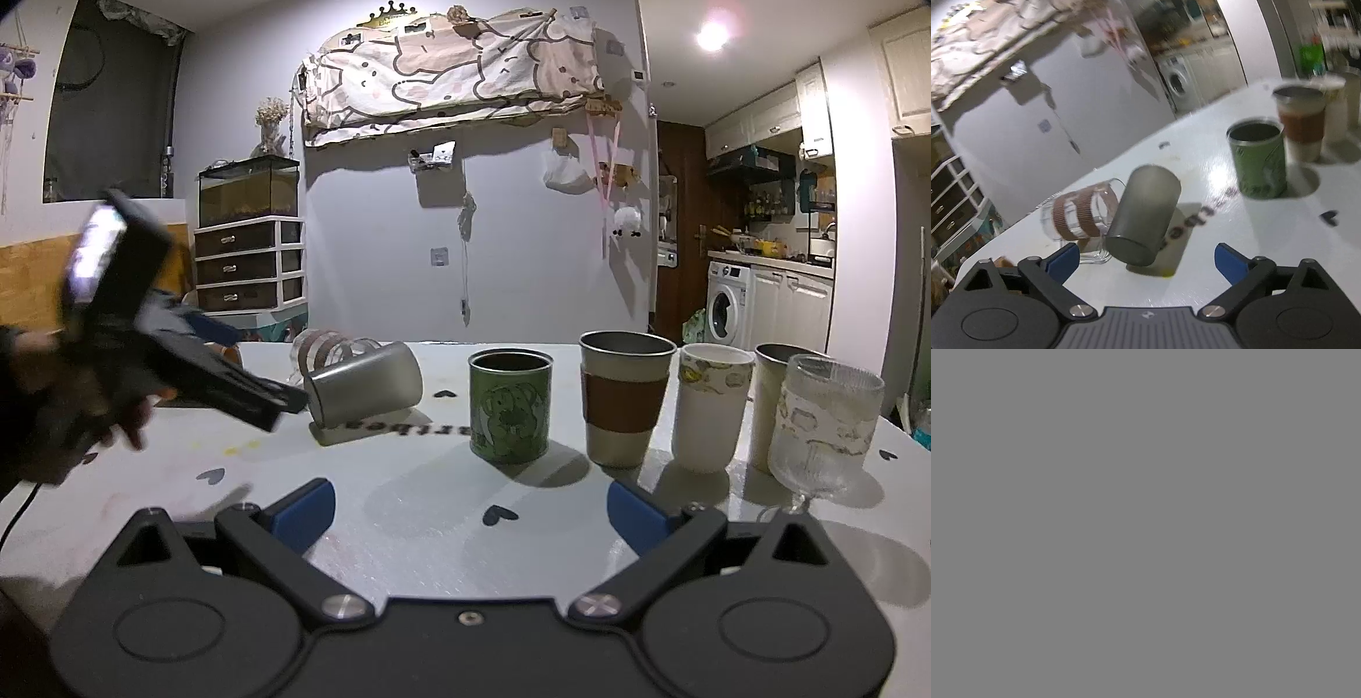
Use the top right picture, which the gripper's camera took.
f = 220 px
The straight-line distance between the grey metal cup @ column 1145, row 215 and the spot at column 1116, row 244 is 1.7 inches.
The grey metal cup @ column 1145, row 215 lies at roughly 9.4 inches from the camera.
Relative to the camera, the spot at column 1116, row 244 sits at a depth of 8.9 inches.
Checking the spot at column 1191, row 289 against the spot at column 1321, row 155, the farther from the camera turns out to be the spot at column 1321, row 155.
